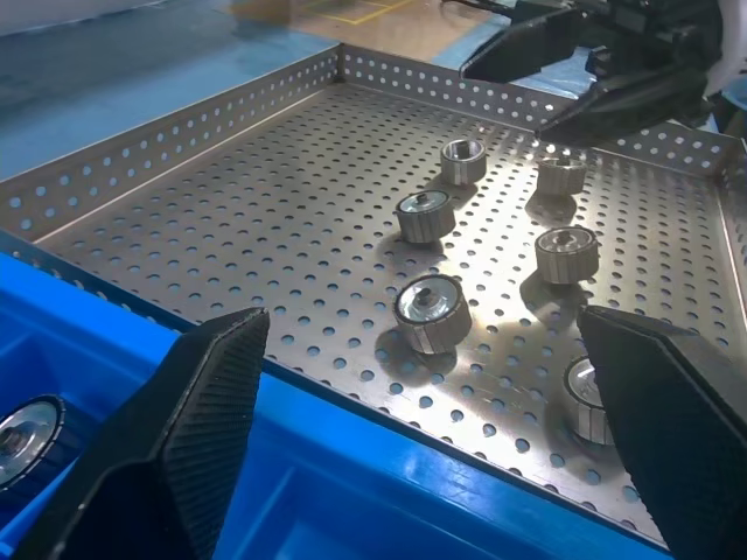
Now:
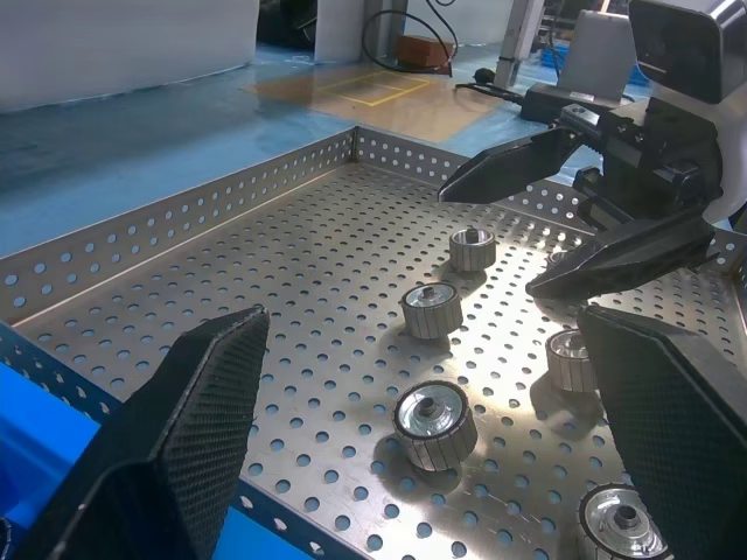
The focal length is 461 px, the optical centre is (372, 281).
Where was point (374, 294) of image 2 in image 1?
[368, 206]
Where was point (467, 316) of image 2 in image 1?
[459, 223]
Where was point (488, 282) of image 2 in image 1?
[479, 192]
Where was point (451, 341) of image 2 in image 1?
[444, 245]
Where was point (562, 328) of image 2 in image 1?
[550, 229]
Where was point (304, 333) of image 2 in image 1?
[303, 243]
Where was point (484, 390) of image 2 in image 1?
[477, 286]
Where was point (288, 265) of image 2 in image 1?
[283, 183]
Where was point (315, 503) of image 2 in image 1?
[327, 385]
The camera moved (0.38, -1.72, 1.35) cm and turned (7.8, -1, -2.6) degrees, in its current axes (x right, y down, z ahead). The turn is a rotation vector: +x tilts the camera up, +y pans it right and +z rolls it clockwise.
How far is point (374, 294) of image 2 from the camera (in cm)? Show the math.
Match in image 1: (368, 206)
Lens distortion: small
Corrected for the turn = (368, 206) rotated by (-7.8, 1, 2.6) degrees = (378, 269)
Shift in y = 269 - 294 = -25 px
Pixels from centre = 269 - 281 = -12 px
Depth = (focal length * move down - pixels from centre * move ahead) / shift = (461 * (-1.72) - (-12) * 1.35) / (-25) = (-792.92 - (-16.2)) / (-25) = -776.72 / (-25) = 31.1 cm
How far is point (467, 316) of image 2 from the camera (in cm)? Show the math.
Match in image 1: (459, 223)
Lens distortion: small
Corrected for the turn = (459, 223) rotated by (-7.8, 1, 2.6) degrees = (468, 290)
Shift in y = 290 - 316 = -26 px
Pixels from centre = 290 - 281 = 9 px
Depth = (focal length * move down - pixels from centre * move ahead) / shift = (461 * (-1.72) - 9 * 1.35) / (-26) = (-792.92 - 12.15) / (-26) = -805.07 / (-26) = 31.0 cm
